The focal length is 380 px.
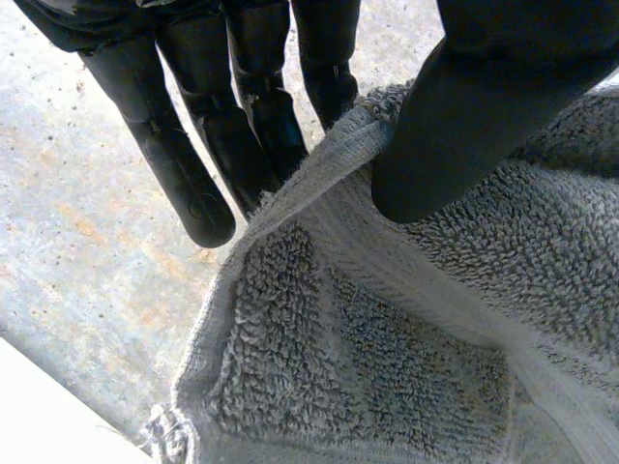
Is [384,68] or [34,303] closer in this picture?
[34,303]

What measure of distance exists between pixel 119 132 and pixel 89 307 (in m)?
0.315

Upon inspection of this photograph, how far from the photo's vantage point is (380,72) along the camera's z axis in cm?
77.0

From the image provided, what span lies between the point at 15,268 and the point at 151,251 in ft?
0.727

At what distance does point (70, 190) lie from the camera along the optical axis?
0.661 m

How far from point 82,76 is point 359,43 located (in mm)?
527

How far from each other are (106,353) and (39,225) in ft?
0.820

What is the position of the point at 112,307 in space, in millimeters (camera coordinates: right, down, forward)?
(-345, 127, 659)

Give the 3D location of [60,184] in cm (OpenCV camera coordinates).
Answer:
(-43.8, -9.0, 65.9)

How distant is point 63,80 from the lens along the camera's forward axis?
2.207 ft

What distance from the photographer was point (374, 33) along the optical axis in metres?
0.773

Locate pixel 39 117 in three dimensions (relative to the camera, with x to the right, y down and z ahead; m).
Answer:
(-0.477, -0.208, 0.662)

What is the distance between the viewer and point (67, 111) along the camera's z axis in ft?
2.198

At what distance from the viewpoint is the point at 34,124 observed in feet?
2.165

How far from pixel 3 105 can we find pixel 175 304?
1.495ft

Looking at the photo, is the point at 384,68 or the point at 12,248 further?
the point at 384,68

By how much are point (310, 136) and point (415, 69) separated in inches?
10.59

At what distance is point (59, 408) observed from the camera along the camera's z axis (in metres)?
0.616

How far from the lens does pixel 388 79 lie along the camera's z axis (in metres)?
0.768

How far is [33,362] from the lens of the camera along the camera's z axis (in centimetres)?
63.6
